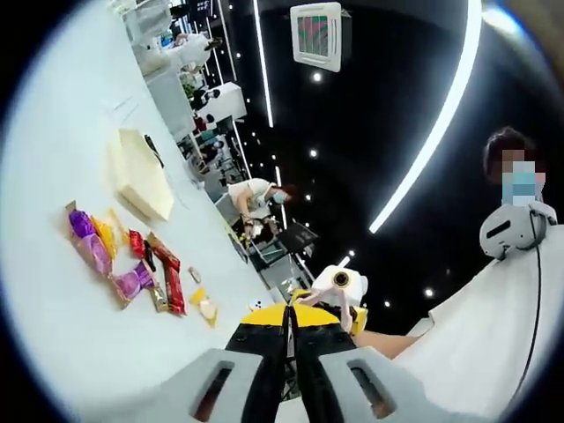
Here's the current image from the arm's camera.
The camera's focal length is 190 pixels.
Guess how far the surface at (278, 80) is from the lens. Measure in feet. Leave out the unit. 10.6
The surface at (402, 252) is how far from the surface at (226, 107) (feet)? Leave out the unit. 18.8
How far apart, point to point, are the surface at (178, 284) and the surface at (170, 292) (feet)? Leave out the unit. 0.1
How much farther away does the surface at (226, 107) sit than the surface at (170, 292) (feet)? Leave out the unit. 14.3
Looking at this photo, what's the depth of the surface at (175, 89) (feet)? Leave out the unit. 2.4
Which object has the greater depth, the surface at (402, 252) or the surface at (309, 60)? surface at (402, 252)
